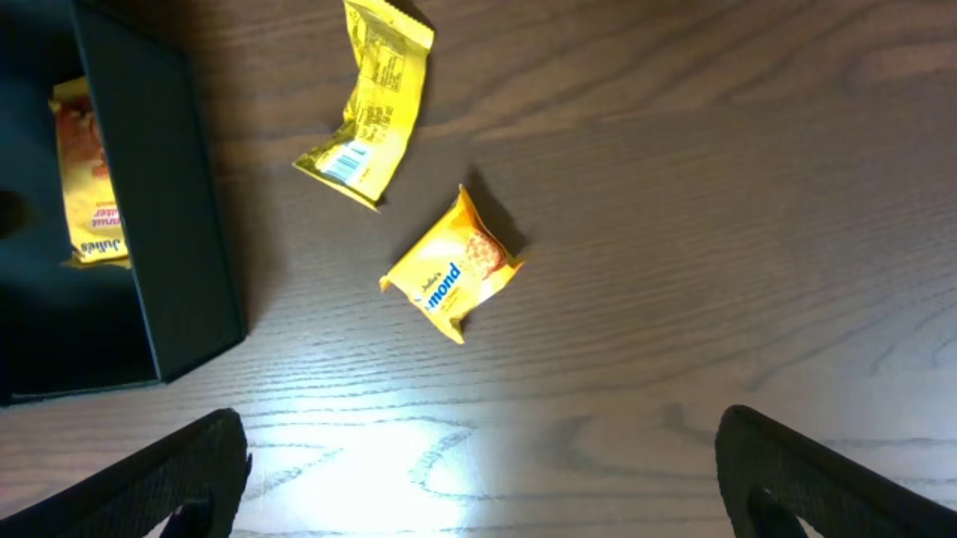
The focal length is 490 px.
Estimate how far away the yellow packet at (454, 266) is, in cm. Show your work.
Actual span ≈ 4.9 cm
Endpoints: (423, 239), (489, 296)
Span in pixels = √((489 − 423)² + (296 − 239)²) = 87 px
Depth = focal length × actual span / span in pixels = 490 × 4.9 / 87 = 27.6 cm
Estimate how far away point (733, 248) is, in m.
0.30
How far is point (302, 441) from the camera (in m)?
0.32
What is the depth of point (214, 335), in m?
0.28
